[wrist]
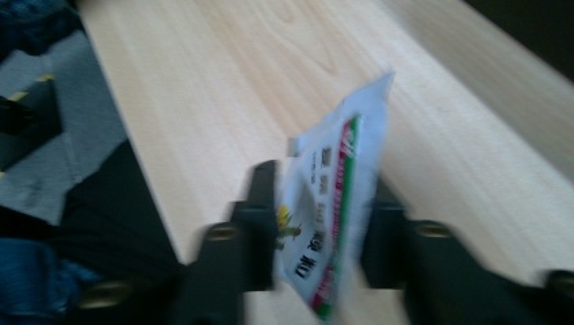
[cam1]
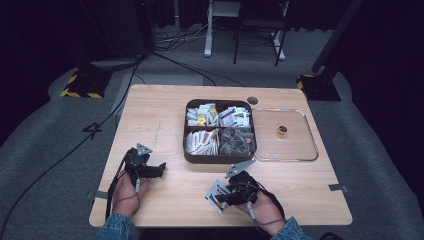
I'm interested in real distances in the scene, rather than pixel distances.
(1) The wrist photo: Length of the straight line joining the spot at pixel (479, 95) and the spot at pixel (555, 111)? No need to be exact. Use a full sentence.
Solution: A string stretched from the spot at pixel (479, 95) to the spot at pixel (555, 111) would measure 3 cm.
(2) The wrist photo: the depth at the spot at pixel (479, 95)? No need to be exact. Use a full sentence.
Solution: The estimated depth of the spot at pixel (479, 95) from the camera is 14 cm.
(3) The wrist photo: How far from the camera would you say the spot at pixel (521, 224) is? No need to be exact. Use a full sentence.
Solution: The camera sees the spot at pixel (521, 224) at a depth of 12 cm.
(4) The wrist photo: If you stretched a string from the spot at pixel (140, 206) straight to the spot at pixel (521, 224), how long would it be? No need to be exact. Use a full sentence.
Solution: The spot at pixel (140, 206) and the spot at pixel (521, 224) are 28 cm apart.
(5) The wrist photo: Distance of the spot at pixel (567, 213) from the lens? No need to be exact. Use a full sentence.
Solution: In camera coordinates, the spot at pixel (567, 213) has a depth of 12 cm.
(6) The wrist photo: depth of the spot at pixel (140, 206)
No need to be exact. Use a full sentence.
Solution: From where the picture was taken, the spot at pixel (140, 206) is about 27 cm away.
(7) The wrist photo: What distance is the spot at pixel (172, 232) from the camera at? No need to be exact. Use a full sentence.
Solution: The spot at pixel (172, 232) sits 16 cm from the camera.
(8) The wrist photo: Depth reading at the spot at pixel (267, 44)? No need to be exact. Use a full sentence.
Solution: The image puts the spot at pixel (267, 44) at a depth of 19 cm.
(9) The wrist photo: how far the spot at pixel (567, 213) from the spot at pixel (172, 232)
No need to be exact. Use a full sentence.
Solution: The distance from the spot at pixel (567, 213) to the spot at pixel (172, 232) is 18 cm.
